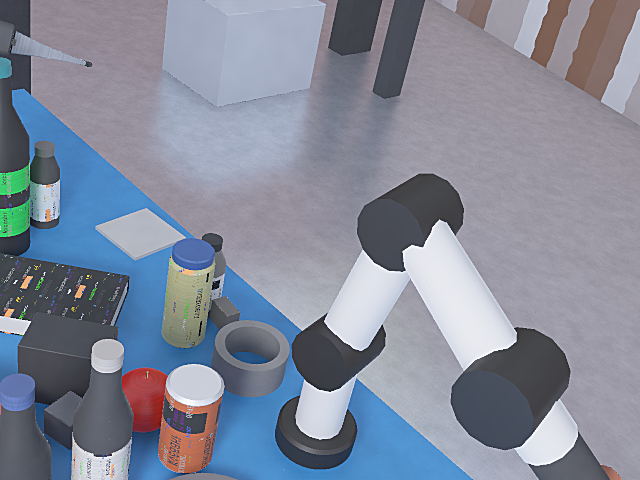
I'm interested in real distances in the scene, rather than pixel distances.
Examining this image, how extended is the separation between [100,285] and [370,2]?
332.8cm

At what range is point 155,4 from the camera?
14.325ft

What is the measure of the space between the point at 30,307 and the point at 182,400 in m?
0.33

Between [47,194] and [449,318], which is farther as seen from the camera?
[47,194]

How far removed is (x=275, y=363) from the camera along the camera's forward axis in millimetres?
1086

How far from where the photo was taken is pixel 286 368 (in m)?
1.15

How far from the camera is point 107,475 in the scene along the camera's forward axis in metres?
0.85

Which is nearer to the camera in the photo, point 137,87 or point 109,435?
point 109,435

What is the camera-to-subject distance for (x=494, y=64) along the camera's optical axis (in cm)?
461.2

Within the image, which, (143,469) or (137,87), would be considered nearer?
(143,469)

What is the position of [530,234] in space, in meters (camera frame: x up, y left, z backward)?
(0.021, -0.799, -3.096)

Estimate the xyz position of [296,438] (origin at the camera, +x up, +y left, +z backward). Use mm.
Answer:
(-244, 29, -1001)

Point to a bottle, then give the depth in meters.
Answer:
(44, 187), 1.269 meters

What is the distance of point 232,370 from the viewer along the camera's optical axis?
1.07 metres

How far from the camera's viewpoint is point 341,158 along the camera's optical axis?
331.3 centimetres

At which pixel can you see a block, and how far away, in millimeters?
[223, 312], 1170 millimeters

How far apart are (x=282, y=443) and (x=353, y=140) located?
255.4cm

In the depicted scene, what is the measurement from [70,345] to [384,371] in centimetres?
142.3

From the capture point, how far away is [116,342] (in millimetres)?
798
